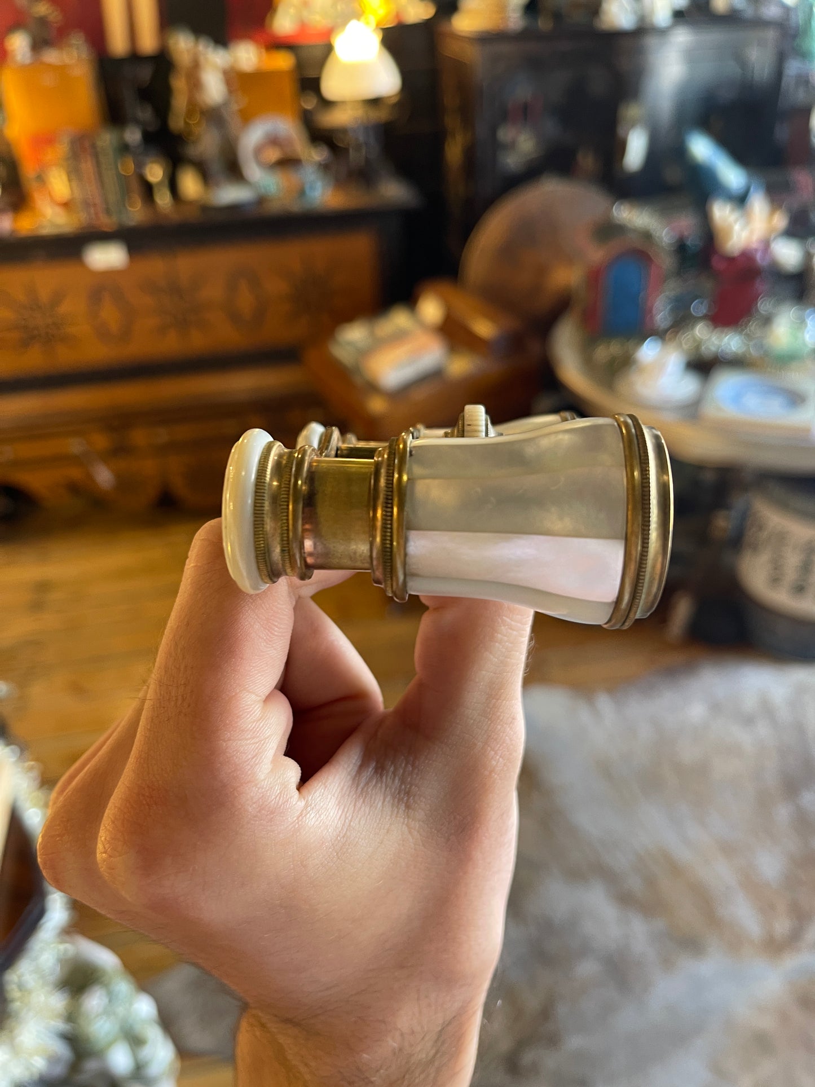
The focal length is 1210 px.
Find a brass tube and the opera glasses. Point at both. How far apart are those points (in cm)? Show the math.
Brass tube: pixel (338, 514), depth ~ 23.2 cm
Opera glasses: pixel (464, 512), depth ~ 22.9 cm
Difference in the image plane ~ 2.4 cm
Depth difference = 23.2 - 22.9 = 0.3 cm
Distance = sqrt(difference in the image plane**2 + depth difference**2) = sqrt(2.4**2 + 0.3**2) = 2.4 cm
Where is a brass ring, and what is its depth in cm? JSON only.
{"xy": [631, 526], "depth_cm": 22.6}
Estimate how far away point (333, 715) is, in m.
0.267
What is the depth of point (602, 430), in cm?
23.0
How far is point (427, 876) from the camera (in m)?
0.252
